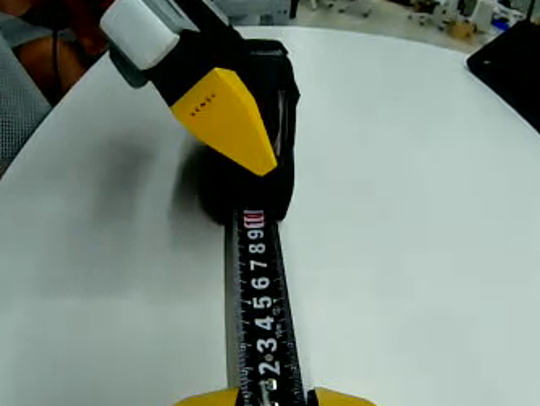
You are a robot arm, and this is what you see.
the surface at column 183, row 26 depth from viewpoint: 13.1 cm
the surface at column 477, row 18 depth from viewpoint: 318.2 cm
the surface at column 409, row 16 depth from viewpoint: 362.6 cm
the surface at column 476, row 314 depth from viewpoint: 15.5 cm
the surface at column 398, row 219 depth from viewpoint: 20.3 cm
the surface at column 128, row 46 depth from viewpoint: 12.4 cm
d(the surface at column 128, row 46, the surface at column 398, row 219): 17.7 cm
